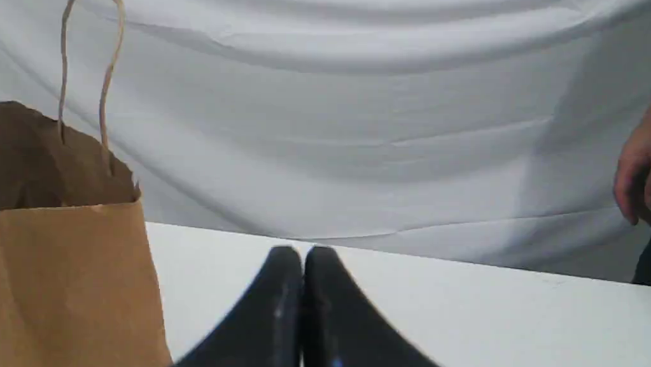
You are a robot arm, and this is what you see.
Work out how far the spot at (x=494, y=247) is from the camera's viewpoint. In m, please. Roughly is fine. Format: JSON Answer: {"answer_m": 1.26}
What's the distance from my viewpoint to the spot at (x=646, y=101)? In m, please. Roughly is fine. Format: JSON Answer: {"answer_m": 1.04}
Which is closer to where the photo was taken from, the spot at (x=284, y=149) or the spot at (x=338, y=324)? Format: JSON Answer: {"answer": "spot at (x=338, y=324)"}
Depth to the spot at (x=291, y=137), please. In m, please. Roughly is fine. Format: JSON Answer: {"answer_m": 1.12}
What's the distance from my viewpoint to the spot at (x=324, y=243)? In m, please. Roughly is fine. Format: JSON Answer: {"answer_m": 1.28}
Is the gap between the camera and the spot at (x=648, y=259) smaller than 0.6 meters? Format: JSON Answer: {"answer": false}
